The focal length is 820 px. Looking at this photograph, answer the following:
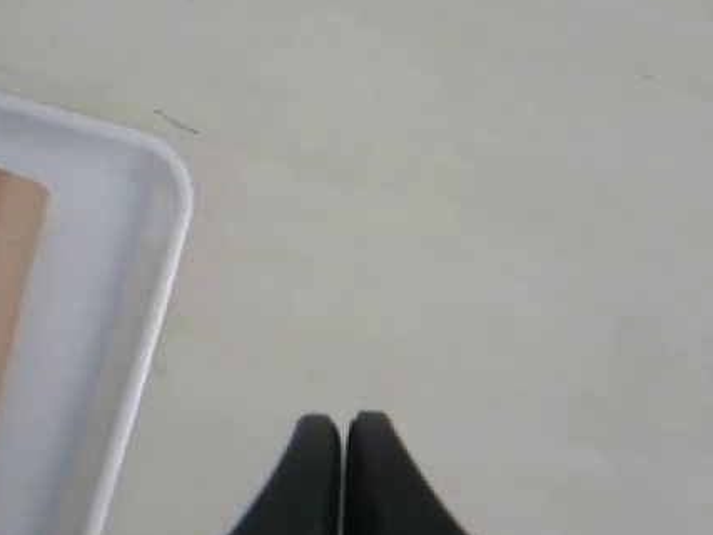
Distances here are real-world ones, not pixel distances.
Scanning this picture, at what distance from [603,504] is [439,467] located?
79 millimetres

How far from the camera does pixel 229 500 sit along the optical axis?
36.0cm

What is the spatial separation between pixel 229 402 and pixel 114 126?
133mm

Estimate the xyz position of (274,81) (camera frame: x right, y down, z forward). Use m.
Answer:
(-0.039, -0.088, 0.386)

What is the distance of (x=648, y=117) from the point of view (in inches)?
16.27

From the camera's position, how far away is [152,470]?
357 millimetres

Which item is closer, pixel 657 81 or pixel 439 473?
pixel 439 473

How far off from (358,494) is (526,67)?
34.5 centimetres

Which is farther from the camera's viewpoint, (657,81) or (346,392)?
(657,81)

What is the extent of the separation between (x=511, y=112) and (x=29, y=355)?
249 mm

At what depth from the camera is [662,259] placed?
0.405m

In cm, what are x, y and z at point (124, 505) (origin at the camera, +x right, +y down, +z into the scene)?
(-9.9, 10.1, 35.3)

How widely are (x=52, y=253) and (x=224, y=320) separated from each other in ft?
0.262

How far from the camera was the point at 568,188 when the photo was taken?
0.402 meters

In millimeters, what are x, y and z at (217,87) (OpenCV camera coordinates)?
(-64, -84, 382)

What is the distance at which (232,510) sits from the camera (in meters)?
0.360

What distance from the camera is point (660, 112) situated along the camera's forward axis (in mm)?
415

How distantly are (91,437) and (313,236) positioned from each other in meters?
0.130

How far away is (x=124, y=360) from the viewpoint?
35.9 cm

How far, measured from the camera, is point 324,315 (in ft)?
1.236
